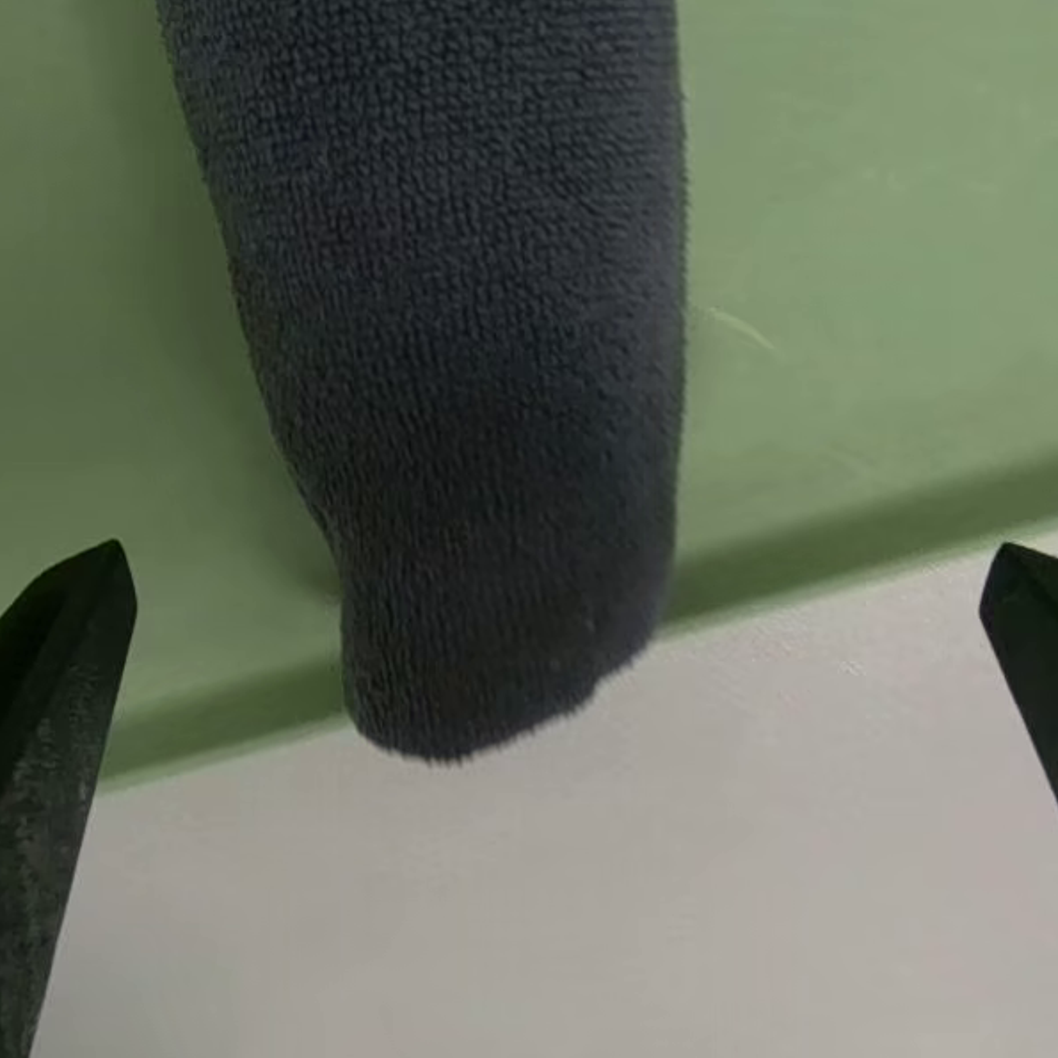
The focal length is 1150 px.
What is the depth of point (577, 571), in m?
0.136
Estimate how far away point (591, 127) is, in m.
0.120
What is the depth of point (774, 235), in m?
0.166
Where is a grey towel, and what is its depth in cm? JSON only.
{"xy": [432, 118], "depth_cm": 11.3}
